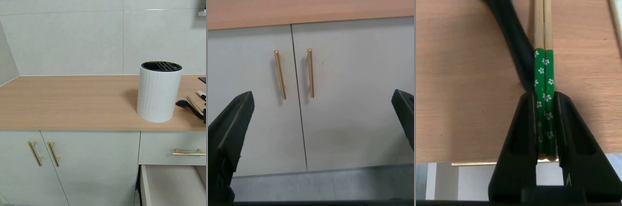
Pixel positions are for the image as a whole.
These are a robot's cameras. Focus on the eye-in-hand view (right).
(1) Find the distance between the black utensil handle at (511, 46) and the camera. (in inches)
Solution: 5.6 in
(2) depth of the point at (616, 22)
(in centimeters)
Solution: 15.8 cm
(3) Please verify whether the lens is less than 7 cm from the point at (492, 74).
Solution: no
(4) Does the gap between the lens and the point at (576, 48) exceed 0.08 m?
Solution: yes
